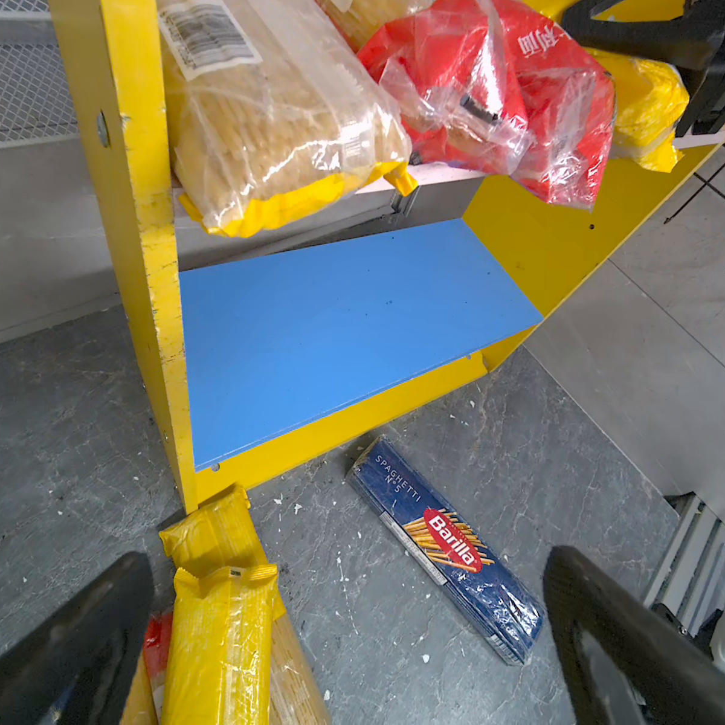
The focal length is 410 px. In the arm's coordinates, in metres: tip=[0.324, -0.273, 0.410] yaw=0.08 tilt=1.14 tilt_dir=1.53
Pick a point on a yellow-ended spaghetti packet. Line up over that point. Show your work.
Yellow-ended spaghetti packet: at (220, 643)
Where the gripper would land: (250, 654)
Gap right in the picture ≈ -0.027 m
Gap up in the picture ≈ 0.007 m
Picture right, in the arm's axes = (cos(yaw), sin(yaw)) = (cos(0.08), sin(0.08)) = (0.997, 0.080)
Picture up, in the arm's axes = (-sin(yaw), cos(yaw)) = (-0.080, 0.997)
Move = gap right × picture right + gap up × picture up = -0.027 × (0.997, 0.080) + 0.007 × (-0.080, 0.997) = (-0.027, 0.005) m
Goal = tip + move = (0.324, -0.273) + (-0.027, 0.005) = (0.297, -0.268) m
Distance to move = √((-0.027)² + 0.005²) = 0.027 m
Lined up already (within 0.02 m)? 0.027 ≥ 0.02, so no
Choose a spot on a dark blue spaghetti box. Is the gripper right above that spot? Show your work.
Dark blue spaghetti box: at (437, 537)
Where the gripper would land: (250, 654)
Gap right in the picture ≈ 0.201 m
Gap up in the picture ≈ 0.105 m
Picture right, in the arm's axes = (cos(yaw), sin(yaw)) = (cos(0.08), sin(0.08)) = (0.997, 0.080)
Picture up, in the arm's axes = (-sin(yaw), cos(yaw)) = (-0.080, 0.997)
Move = gap right × picture right + gap up × picture up = 0.201 × (0.997, 0.080) + 0.105 × (-0.080, 0.997) = (0.192, 0.121) m
Goal = tip + move = (0.324, -0.273) + (0.192, 0.121) = (0.516, -0.152) m
Distance to move = √(0.192² + 0.121²) = 0.227 m
Lined up (within 0.02 m)? 0.227 ≥ 0.02, so no
